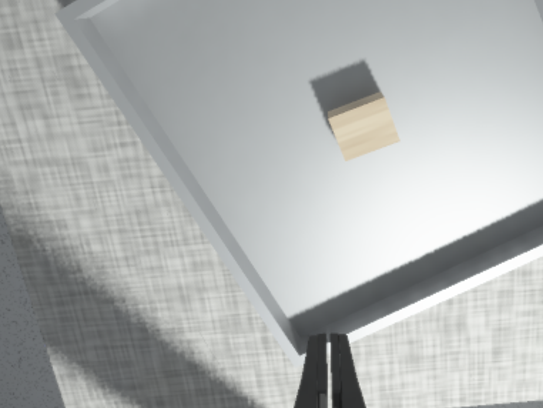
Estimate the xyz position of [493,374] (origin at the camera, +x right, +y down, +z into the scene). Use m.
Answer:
(0.157, 0.119, 0.338)

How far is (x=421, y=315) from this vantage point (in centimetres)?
32.4

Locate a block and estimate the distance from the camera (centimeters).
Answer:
[364,126], 25.5 centimeters

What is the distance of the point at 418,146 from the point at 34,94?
0.223 m

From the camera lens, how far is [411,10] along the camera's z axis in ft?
0.799

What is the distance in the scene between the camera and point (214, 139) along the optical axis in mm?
284

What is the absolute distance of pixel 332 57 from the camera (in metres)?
0.258

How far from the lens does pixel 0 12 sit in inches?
10.61

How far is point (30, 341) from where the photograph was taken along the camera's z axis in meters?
1.288

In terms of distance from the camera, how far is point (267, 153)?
285mm

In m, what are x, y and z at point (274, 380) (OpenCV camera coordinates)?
(0.004, 0.121, 0.355)

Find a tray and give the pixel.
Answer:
(344,20)

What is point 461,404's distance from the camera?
351mm
